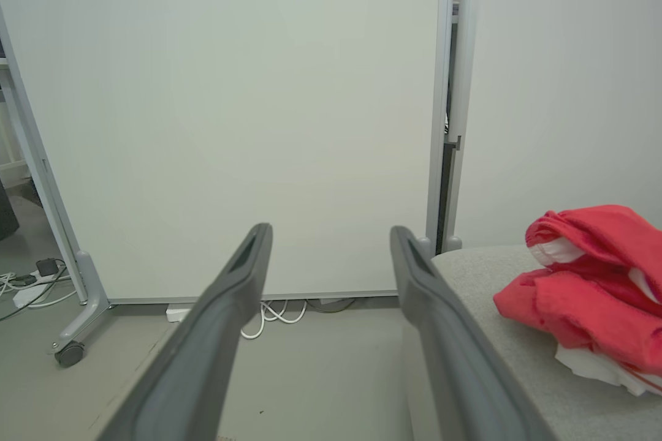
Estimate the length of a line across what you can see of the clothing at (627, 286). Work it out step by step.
Real size ≈ 14.2 cm
Endpoints: (582, 377), (656, 229)
Apparent size = sqrt((656 - 582)^2 + (377 - 229)^2) = 165 px
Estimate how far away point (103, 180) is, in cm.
76.1
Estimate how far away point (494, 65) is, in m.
0.628
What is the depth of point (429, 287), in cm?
7.8
